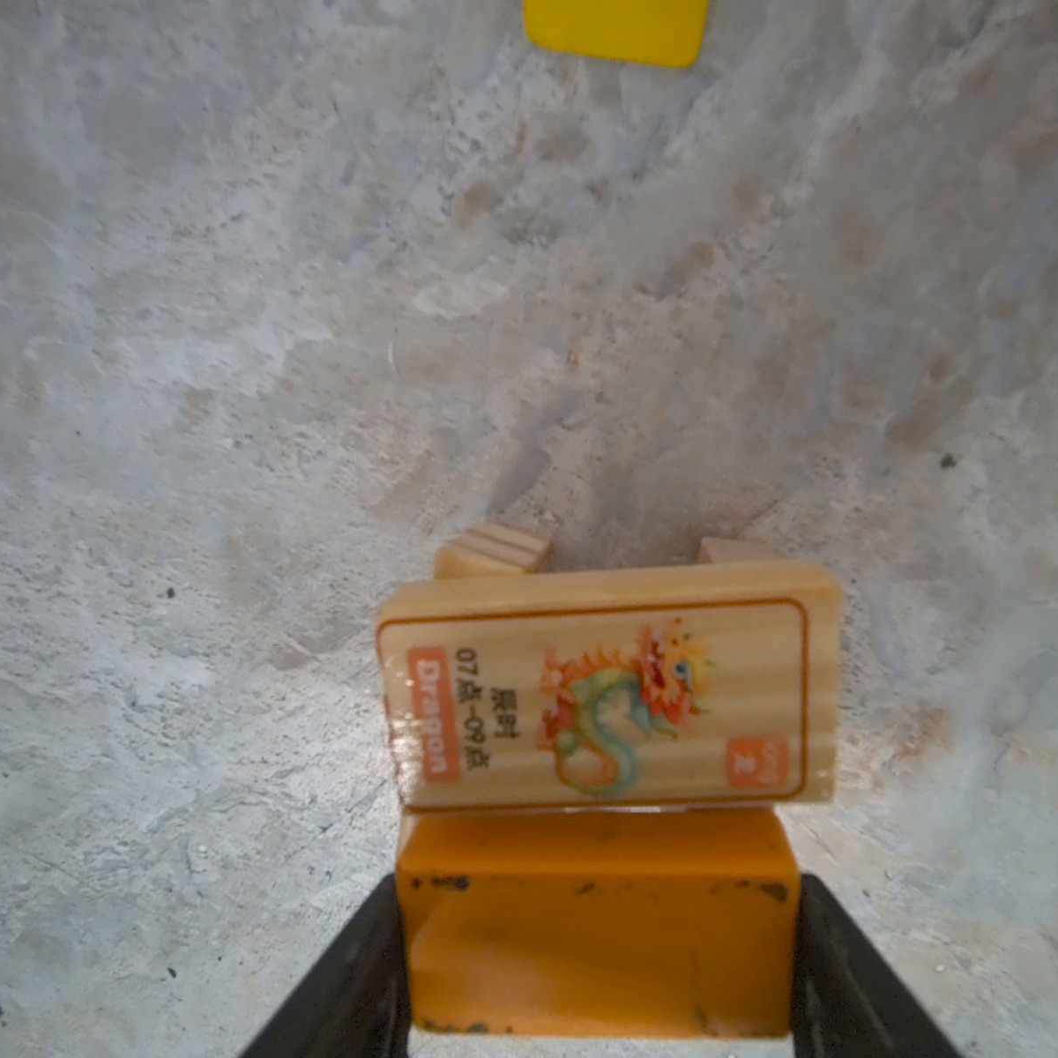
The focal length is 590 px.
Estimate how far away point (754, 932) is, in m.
0.08
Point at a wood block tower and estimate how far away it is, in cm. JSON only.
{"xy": [609, 696], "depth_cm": 7.8}
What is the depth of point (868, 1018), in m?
0.06
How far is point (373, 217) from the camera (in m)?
0.11
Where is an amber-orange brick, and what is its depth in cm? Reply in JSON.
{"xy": [594, 924], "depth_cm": 8.2}
